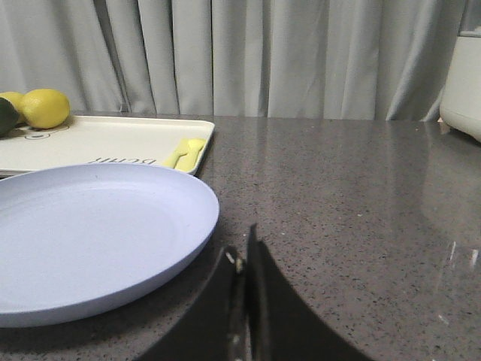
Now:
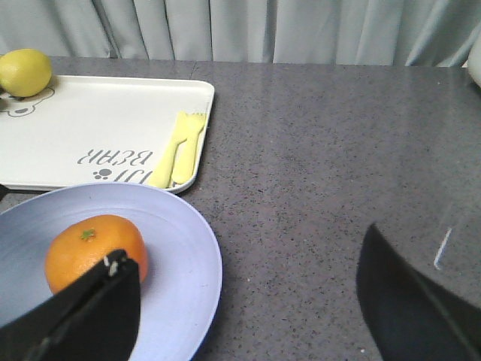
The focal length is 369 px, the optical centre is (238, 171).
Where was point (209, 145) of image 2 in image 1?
[208, 158]
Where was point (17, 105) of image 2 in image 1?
[34, 133]
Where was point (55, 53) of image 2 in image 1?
[72, 107]
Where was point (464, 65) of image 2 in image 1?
[438, 120]
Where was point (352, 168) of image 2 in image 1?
[342, 173]
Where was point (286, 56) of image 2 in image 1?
[279, 113]
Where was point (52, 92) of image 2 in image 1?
[67, 127]
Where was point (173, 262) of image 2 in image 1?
[171, 221]
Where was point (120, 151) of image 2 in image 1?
[126, 159]
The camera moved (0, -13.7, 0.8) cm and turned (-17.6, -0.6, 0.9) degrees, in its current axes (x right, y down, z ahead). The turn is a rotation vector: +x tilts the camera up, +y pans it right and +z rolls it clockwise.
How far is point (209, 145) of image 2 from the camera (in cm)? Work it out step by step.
In image 1: (208, 158)
Lens distortion: small
With the camera's turn undone = (208, 158) rotated by (17.6, 0.6, -0.9) degrees = (209, 40)
Parallax in y = 40 - 145 = -105 px
Pixels from centre = 40 - 171 = -131 px
Depth = (focal length * move down - pixels from centre * move ahead) / parallax = (369 * (-13.7) - (-131) * 0.8) / (-105) = (-5055.3 - (-104.8)) / (-105) = -4950.5 / (-105) = 47.1 cm
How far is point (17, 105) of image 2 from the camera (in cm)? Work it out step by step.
In image 1: (34, 133)
Lens distortion: small
With the camera's turn undone = (34, 133) rotated by (17.6, 0.6, -0.9) degrees = (21, 15)
Parallax in y = 15 - 105 = -90 px
Pixels from centre = 15 - 171 = -156 px
Depth = (focal length * move down - pixels from centre * move ahead) / parallax = (369 * (-13.7) - (-156) * 0.8) / (-90) = (-5055.3 - (-124.8)) / (-90) = -4930.5 / (-90) = 54.8 cm
